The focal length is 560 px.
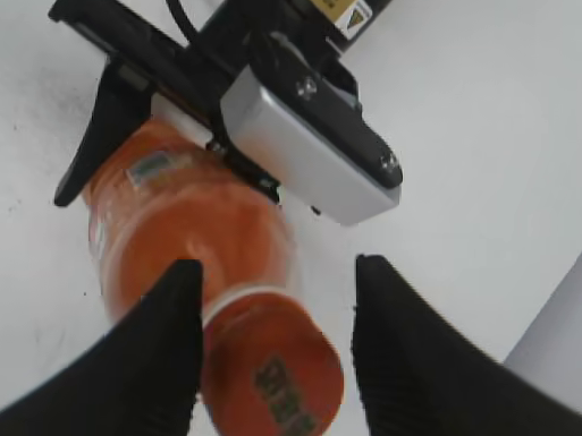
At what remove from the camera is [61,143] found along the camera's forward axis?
0.31 meters

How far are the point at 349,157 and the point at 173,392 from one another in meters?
0.11

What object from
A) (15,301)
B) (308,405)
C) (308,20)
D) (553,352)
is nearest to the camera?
(308,405)

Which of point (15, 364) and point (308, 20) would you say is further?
point (15, 364)

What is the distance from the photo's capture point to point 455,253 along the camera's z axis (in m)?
0.43

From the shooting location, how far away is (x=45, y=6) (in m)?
0.29

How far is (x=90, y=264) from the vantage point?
32.6cm

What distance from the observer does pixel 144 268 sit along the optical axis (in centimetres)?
14.7

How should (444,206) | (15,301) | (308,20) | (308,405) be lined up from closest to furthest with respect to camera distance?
(308,405)
(308,20)
(15,301)
(444,206)

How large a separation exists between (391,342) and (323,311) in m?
0.30

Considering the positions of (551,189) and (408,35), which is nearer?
(408,35)

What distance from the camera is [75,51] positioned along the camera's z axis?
0.977 ft

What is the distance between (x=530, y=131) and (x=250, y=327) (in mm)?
380

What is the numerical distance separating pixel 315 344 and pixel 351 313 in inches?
11.57

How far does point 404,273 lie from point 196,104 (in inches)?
9.23

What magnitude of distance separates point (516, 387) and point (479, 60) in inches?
14.42

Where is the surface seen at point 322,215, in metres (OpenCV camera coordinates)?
(0.022, -0.002, 0.378)

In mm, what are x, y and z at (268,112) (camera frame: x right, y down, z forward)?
(-7, -32, 168)

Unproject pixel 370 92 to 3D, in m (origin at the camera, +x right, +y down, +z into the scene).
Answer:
(0.054, -0.085, 0.371)

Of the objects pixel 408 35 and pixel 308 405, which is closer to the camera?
pixel 308 405

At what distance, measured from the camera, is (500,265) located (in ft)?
1.46

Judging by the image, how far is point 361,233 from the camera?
1.288ft

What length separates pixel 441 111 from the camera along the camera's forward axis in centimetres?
39.6
